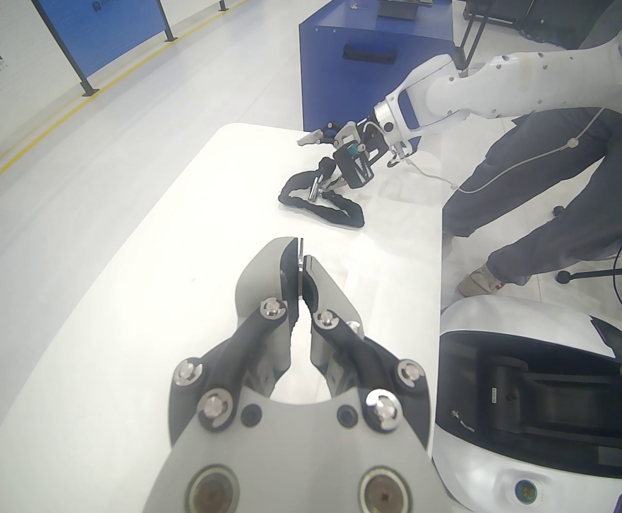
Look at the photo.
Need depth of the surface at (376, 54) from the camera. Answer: 0.57 m
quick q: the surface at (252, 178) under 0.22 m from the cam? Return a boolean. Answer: false
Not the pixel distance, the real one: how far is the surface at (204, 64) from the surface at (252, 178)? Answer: 2.91 m
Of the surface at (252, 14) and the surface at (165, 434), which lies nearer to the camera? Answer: the surface at (165, 434)
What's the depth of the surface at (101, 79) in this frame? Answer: 2.37 m
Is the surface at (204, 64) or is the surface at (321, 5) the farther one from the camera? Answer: the surface at (321, 5)
